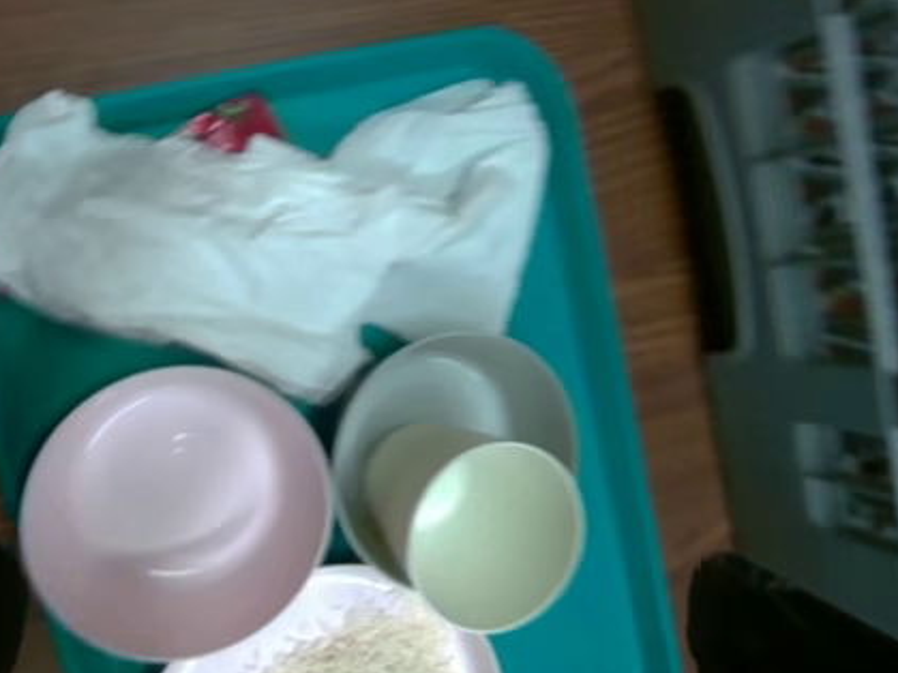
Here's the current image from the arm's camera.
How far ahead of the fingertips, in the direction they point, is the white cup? About 16.3 cm
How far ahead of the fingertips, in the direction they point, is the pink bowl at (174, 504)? About 17.8 cm
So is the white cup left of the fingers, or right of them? Right
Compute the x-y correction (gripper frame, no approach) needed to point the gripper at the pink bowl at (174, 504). 8.4 cm to the left and 13.7 cm down
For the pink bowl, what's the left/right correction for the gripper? 8.4 cm to the left
